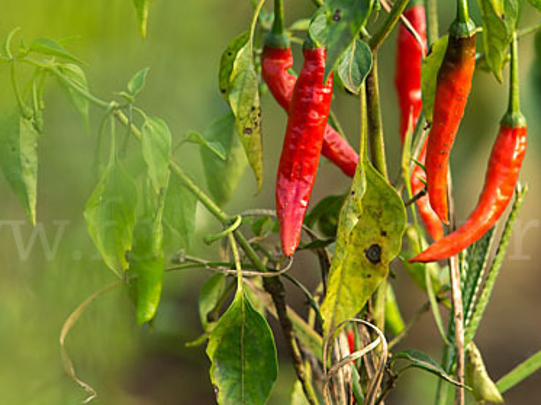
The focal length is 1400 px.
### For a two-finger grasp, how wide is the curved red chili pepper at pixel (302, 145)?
Approx. 1.4 cm.

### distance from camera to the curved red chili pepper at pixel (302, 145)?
Approx. 54.4 cm.

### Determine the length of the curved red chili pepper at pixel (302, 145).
Approx. 8.1 cm.

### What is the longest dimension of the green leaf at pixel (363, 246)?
Approx. 6.0 cm.

